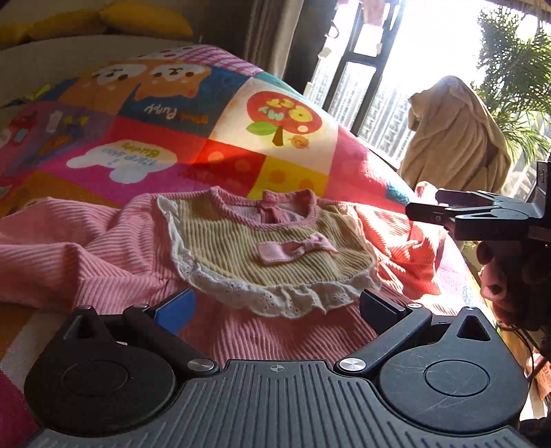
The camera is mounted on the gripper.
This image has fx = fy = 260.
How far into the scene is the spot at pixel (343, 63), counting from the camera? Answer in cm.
Estimated at 273.9 centimetres.
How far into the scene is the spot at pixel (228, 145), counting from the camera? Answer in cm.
Estimated at 37.2 centimetres.
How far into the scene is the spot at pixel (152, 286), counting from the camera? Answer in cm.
Estimated at 16.0 centimetres.
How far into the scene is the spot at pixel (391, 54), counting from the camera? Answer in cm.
Estimated at 211.9 centimetres.
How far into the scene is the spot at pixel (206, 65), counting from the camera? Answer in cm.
Estimated at 45.0 centimetres.
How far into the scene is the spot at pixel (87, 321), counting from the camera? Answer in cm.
Estimated at 7.4 centimetres.
